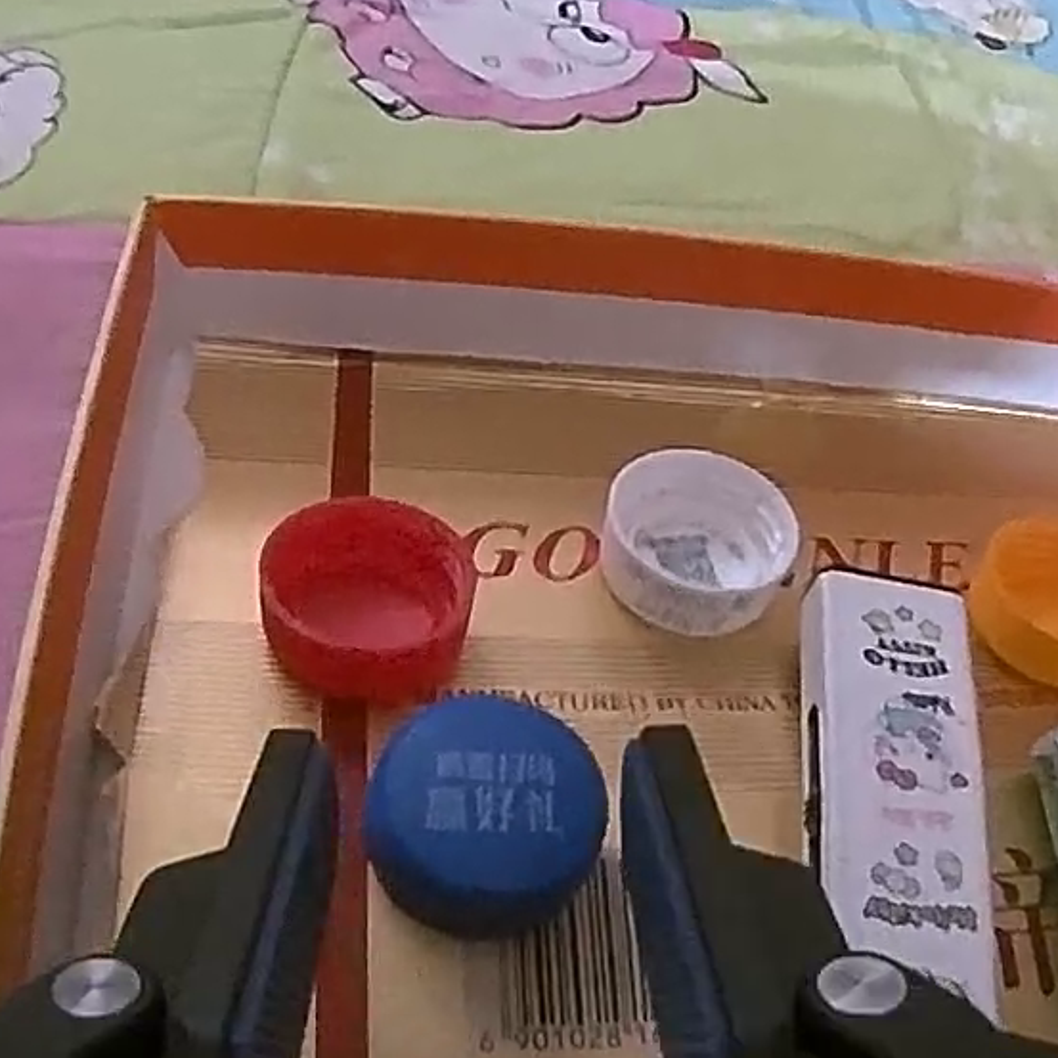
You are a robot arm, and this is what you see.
If this photo were flipped top-to-bottom, on which side of centre would the orange-rimmed tray at (750, 274) be: left or right?
right
Sweeping across the image from its right edge, which of the blue cap at (486, 827) or the white cap at (697, 544) would the gripper draw level with first?
the white cap
Which way would a fan aimed from the red cap at (368, 601) at the white cap at (697, 544) push the air, right or left as seen by the camera?
right
If the red cap at (368, 601) were shoved to the left across the picture, would it head toward the middle or the edge?
the edge
